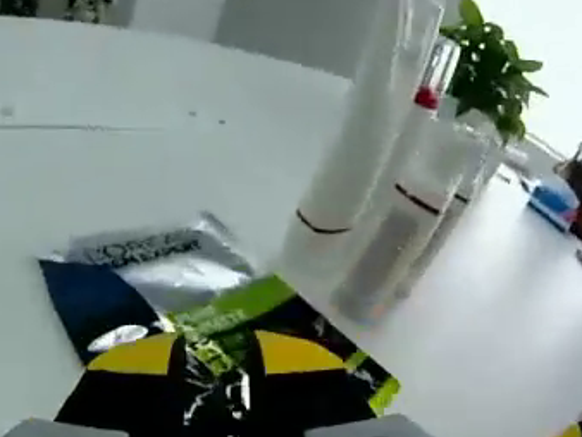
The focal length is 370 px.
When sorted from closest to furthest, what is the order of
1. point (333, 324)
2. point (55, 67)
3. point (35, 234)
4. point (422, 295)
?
point (35, 234) < point (333, 324) < point (422, 295) < point (55, 67)

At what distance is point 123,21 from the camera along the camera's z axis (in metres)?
2.097

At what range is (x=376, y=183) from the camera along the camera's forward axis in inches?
9.26

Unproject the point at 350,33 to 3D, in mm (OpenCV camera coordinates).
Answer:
(489, -1309, 2395)

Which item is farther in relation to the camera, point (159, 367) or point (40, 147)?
point (40, 147)

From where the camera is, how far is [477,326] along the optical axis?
27.7 centimetres

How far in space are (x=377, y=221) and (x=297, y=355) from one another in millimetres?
148

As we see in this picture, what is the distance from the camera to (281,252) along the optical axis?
0.257 meters

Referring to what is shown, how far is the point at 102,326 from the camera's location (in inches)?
5.75

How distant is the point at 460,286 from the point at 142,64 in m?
0.542

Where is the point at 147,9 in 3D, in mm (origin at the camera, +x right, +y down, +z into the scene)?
(-931, -1421, 2037)

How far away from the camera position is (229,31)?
3.116 meters

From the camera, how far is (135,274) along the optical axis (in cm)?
18.0

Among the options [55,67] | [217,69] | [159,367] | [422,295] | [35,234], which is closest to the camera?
[159,367]

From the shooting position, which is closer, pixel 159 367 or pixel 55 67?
pixel 159 367

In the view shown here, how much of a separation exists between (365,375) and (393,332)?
0.056 metres

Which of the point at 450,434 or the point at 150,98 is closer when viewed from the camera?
the point at 450,434

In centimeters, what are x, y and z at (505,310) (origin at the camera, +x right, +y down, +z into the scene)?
(22.3, 9.9, 31.8)

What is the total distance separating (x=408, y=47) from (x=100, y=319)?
0.216 m

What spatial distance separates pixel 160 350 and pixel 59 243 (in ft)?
0.404

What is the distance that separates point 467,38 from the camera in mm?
705

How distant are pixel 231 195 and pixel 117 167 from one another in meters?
0.094

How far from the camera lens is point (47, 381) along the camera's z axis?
4.45 inches
